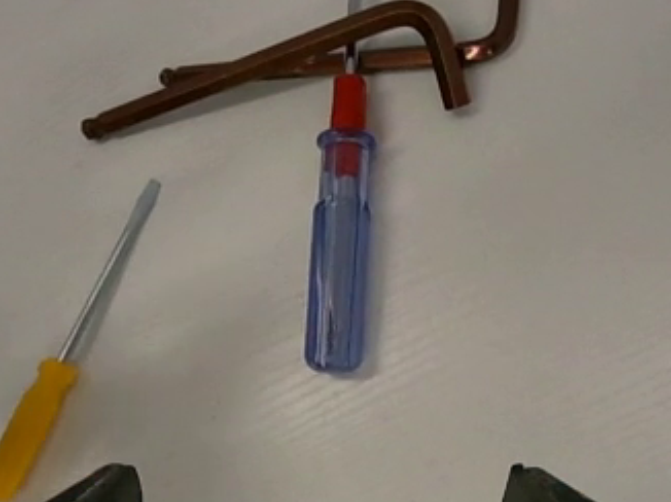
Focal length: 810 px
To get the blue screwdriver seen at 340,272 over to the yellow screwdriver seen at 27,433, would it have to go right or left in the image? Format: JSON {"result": "left"}
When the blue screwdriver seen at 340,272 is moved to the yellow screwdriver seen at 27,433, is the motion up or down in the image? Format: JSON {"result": "down"}
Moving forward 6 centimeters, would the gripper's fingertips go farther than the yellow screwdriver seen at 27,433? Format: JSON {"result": false}
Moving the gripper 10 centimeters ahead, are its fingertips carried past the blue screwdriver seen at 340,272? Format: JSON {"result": false}
